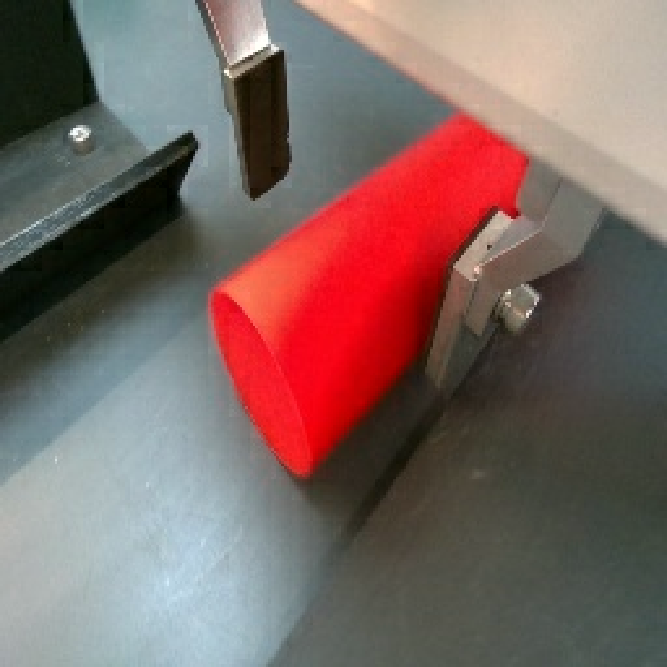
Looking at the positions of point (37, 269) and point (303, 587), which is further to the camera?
point (37, 269)

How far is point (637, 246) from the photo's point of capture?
0.148 m

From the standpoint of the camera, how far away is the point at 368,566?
110 mm

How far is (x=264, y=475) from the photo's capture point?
137 mm

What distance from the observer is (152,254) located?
0.592 feet

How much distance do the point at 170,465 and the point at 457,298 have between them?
102 millimetres

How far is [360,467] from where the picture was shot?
0.140m

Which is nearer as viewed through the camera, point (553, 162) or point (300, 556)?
point (553, 162)

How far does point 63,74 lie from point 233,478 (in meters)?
0.183

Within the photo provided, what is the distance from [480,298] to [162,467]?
0.110 meters

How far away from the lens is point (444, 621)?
88 millimetres

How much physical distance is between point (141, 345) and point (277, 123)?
0.082 metres

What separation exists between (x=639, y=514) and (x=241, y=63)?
0.140 meters

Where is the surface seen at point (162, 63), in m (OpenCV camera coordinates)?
(-0.104, -0.129, 0.257)

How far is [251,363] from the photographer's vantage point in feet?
0.393

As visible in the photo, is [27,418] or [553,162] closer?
[553,162]

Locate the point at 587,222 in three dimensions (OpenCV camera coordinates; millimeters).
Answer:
(57, -18, 87)

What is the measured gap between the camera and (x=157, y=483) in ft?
0.439

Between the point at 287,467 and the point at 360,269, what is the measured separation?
0.185 feet

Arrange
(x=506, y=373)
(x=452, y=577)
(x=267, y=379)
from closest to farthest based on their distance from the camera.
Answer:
(x=452, y=577), (x=267, y=379), (x=506, y=373)

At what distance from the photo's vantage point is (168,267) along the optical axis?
178 millimetres

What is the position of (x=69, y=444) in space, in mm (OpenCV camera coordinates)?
(-88, 29, 138)

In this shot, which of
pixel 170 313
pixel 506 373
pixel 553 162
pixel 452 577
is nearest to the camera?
pixel 553 162
